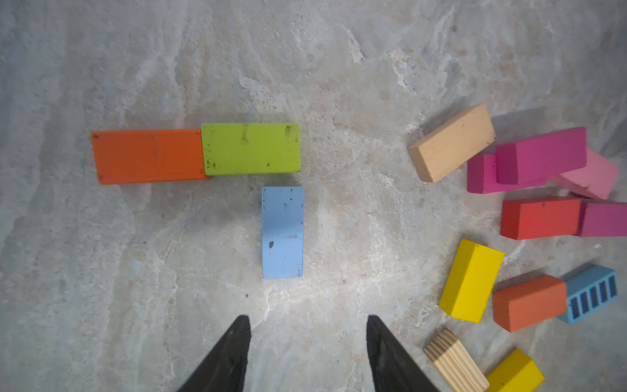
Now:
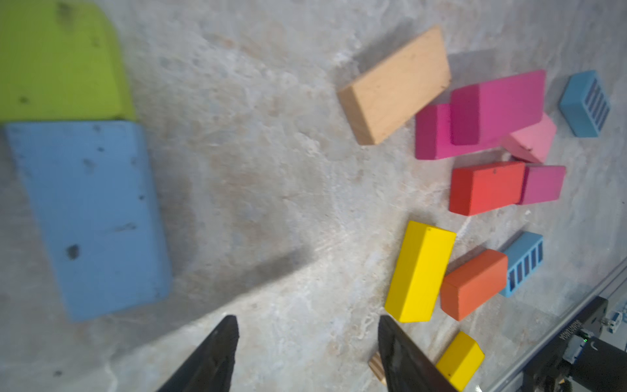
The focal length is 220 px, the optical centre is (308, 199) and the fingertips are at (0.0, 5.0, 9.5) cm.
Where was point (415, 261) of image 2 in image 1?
[465, 270]
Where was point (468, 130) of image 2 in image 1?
[509, 174]
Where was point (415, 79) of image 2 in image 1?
[465, 139]
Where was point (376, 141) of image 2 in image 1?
[434, 180]
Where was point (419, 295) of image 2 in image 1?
[469, 300]
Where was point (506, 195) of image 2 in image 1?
[560, 226]
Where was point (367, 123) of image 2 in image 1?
[428, 169]
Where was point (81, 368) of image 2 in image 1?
[256, 295]
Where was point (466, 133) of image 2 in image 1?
[508, 175]
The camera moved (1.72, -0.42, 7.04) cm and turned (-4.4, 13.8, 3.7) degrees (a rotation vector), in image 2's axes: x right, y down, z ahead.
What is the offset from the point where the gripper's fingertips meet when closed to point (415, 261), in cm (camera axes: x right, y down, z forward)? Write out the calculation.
Same point in image 1: (465, 270)
Lens distortion: small, but non-square pixels can throw off triangulation
Estimated depth ~ 13.7 cm
Right of the camera ~ 6.6 cm
Down from the camera ~ 3.6 cm
From the fingertips = (right, down, depth) - fingertips = (6.6, 3.6, 13.7) - (0.0, 5.0, 9.5) = (6.6, -1.4, 4.2) cm
If I closed now, would that point be between the fingertips? no
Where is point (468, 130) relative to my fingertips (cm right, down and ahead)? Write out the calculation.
Same point in image 1: (509, 174)
Lens distortion: small
Corrected for the turn = (509, 174) rotated by (4.4, -13.8, -3.7) degrees = (428, 153)
Shift in x = 428 - 468 = -40 px
Pixels from centre = 428 - 308 = 120 px
Depth = (focal length * move right - pixels from centre * move ahead) / shift = (220 * 1.72 - 120 * 7.04) / (-40) = (378.4 - 844.8) / (-40) = -466.4 / (-40) = 11.7 cm
Right of the camera ~ 8.5 cm
Down from the camera ~ -3.4 cm
From the fingertips = (right, down, depth) - fingertips = (8.5, -3.4, 11.7) - (0.0, 5.0, 9.5) = (8.5, -8.4, 2.2) cm
If I closed now, would that point be between the fingertips? no
